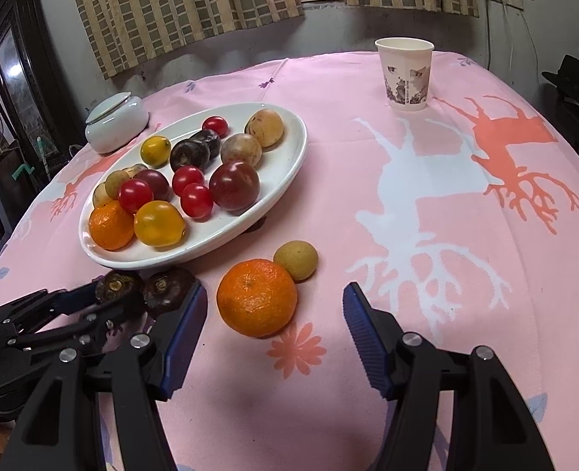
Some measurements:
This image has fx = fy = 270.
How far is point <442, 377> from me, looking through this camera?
2.6 in
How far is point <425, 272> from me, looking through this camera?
5.9 in
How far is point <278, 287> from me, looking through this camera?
5.5 in
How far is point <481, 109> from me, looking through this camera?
9.5 in
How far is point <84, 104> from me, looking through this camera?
40.6 in
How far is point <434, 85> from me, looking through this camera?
12.1 in
